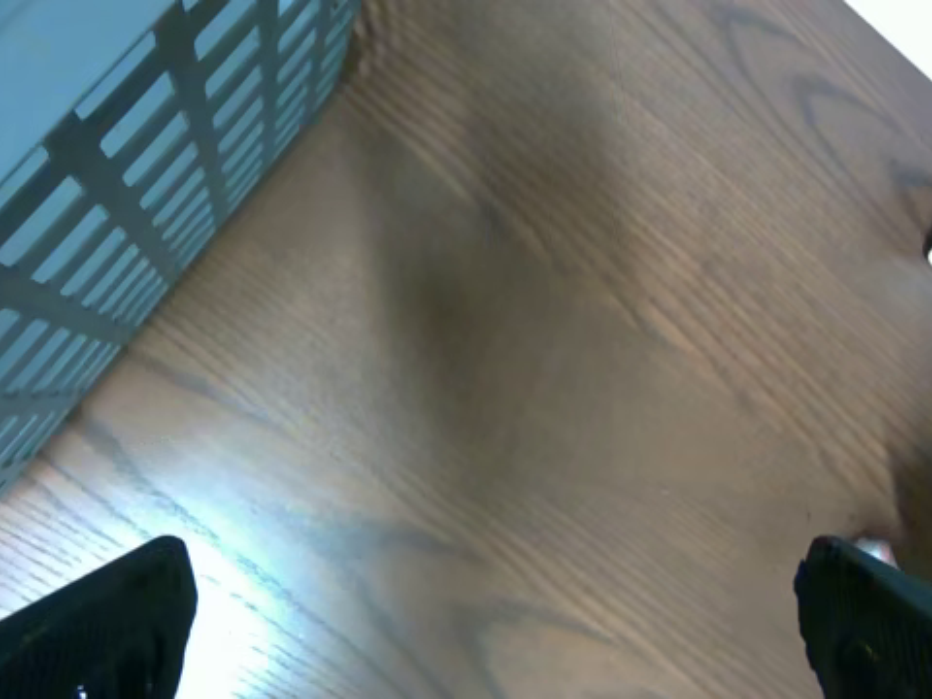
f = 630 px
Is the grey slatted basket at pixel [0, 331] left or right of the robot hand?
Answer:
left
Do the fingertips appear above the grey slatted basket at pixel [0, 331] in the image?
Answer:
no
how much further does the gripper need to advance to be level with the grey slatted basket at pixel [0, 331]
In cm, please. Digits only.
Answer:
9.8
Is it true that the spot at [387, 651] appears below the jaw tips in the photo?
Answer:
yes
